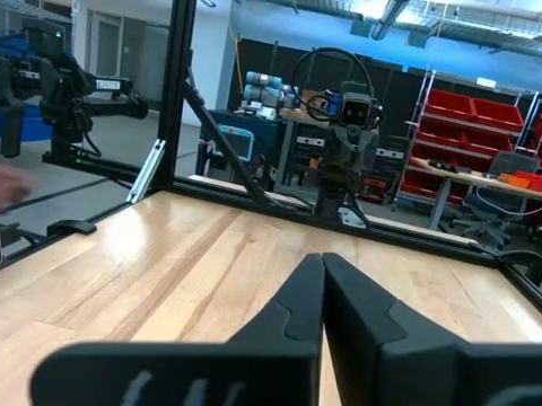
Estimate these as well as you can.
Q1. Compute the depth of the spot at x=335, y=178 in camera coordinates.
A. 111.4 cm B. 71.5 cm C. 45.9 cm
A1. B. 71.5 cm

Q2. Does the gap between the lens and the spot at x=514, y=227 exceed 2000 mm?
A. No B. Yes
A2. B. Yes

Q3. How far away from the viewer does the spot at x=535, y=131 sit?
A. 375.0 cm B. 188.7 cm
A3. A. 375.0 cm

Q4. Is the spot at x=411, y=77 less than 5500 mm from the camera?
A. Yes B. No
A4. A. Yes

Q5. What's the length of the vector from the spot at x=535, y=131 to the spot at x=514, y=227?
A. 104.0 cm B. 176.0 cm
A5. A. 104.0 cm

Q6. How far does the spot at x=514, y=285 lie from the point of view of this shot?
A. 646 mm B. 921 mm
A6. A. 646 mm

